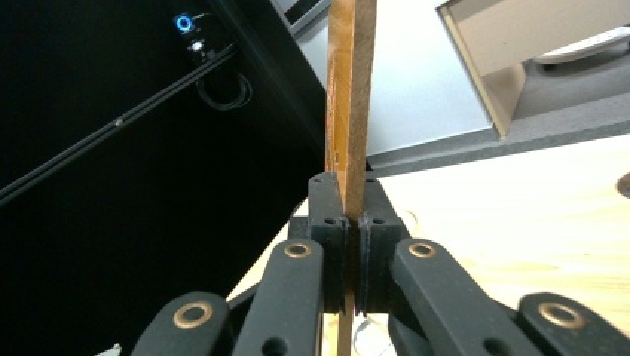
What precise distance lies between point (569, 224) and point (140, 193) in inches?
52.44

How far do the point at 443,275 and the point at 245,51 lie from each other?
163.8cm

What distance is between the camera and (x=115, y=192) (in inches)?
47.38

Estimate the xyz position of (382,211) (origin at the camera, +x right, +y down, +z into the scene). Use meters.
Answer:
(0.018, 0.009, 0.085)

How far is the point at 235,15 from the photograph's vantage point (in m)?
1.480

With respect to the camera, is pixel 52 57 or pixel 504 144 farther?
pixel 504 144

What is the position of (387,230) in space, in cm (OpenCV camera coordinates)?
(1.8, 1.3, 7.8)

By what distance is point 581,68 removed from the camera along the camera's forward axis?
1.539m

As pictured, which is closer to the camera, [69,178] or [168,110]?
[69,178]

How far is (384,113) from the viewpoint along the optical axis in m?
1.729

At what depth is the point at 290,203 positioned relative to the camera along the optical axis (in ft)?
5.740

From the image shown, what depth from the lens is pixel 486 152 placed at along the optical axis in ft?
4.859

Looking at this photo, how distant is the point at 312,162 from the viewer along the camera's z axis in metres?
1.787

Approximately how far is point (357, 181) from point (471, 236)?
33.6 centimetres

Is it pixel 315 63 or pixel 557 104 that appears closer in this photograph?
pixel 557 104

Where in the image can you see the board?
(352, 89)

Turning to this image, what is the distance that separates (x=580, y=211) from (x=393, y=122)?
147.8 centimetres

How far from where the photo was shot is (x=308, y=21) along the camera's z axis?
164.4 centimetres
